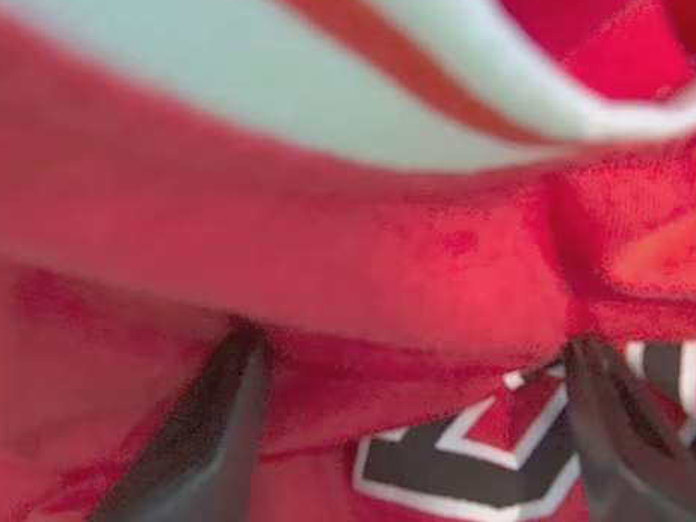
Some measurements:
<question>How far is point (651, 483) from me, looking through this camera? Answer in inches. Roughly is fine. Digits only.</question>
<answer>3</answer>
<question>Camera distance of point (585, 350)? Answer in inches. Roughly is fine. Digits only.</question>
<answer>4</answer>
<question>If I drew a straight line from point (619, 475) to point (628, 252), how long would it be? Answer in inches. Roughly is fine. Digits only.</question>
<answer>1</answer>
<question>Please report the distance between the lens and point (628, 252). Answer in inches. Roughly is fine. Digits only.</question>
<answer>3</answer>
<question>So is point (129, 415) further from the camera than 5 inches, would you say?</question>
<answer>no</answer>
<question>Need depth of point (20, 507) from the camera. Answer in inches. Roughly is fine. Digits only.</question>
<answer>3</answer>
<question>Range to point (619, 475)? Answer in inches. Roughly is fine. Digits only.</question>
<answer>3</answer>
